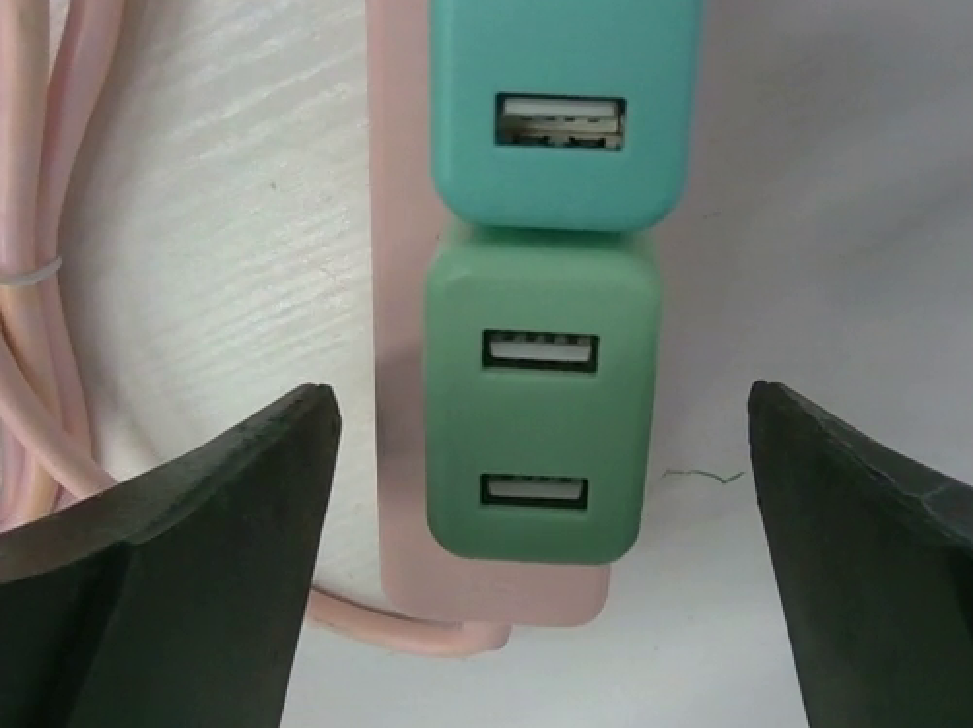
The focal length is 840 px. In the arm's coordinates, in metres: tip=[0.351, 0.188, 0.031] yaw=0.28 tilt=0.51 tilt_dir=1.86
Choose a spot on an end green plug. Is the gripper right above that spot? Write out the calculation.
End green plug: at (540, 420)
Where the gripper would land: (538, 398)
Error right in the picture ≈ 0.001 m
Error up in the picture ≈ 0.025 m, after correcting for the viewing angle (in raw pixels, the point is below the landing spot)
Picture right, in the arm's axes = (cos(yaw), sin(yaw)) = (cos(0.28), sin(0.28)) = (0.961, 0.276)
Picture up, in the arm's axes = (-sin(yaw), cos(yaw)) = (-0.276, 0.961)
Move = error right × picture right + error up × picture up = 0.001 × (0.961, 0.276) + 0.025 × (-0.276, 0.961) = (-0.006, 0.024) m
Goal = tip + move = (0.351, 0.188) + (-0.006, 0.024) = (0.345, 0.212) m
Length of the move = √((-0.006)² + 0.024²) = 0.025 m
Lined up (within 0.02 m)? 0.025 ≥ 0.02, so no
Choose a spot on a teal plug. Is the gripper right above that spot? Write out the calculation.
Teal plug: at (564, 20)
Where the gripper would land: (538, 398)
Error right in the picture ≈ 0.004 m
Error up in the picture ≈ 0.067 m
Picture right, in the arm's axes = (cos(yaw), sin(yaw)) = (cos(0.28), sin(0.28)) = (0.961, 0.276)
Picture up, in the arm's axes = (-sin(yaw), cos(yaw)) = (-0.276, 0.961)
Move = error right × picture right + error up × picture up = 0.004 × (0.961, 0.276) + 0.067 × (-0.276, 0.961) = (-0.015, 0.065) m
Goal = tip + move = (0.351, 0.188) + (-0.015, 0.065) = (0.336, 0.253) m
Length of the move = √((-0.015)² + 0.065²) = 0.067 m
Lined up (within 0.02 m)? 0.067 ≥ 0.02, so no
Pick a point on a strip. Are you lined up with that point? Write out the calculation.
Strip: at (399, 420)
Where the gripper would land: (538, 398)
Error right in the picture ≈ -0.025 m
Error up in the picture ≈ -0.002 m
Picture right, in the arm's axes = (cos(yaw), sin(yaw)) = (cos(0.28), sin(0.28)) = (0.961, 0.276)
Picture up, in the arm's axes = (-sin(yaw), cos(yaw)) = (-0.276, 0.961)
Move = error right × picture right + error up × picture up = -0.025 × (0.961, 0.276) + (-0.002) × (-0.276, 0.961) = (-0.023, -0.009) m
Goal = tip + move = (0.351, 0.188) + (-0.023, -0.009) = (0.328, 0.179) m
Length of the move = √((-0.023)² + (-0.009)²) = 0.025 m
Lined up (within 0.02 m)? 0.025 ≥ 0.02, so no
